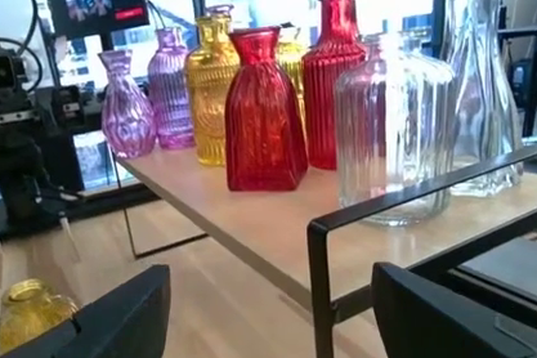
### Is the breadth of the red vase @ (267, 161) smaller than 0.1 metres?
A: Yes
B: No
A: Yes

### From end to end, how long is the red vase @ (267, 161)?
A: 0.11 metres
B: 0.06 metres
A: 0.11 metres

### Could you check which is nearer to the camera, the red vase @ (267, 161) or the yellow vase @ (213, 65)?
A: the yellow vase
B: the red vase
B: the red vase

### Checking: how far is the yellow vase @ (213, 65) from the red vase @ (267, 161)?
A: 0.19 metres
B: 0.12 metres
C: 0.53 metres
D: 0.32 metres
B: 0.12 metres

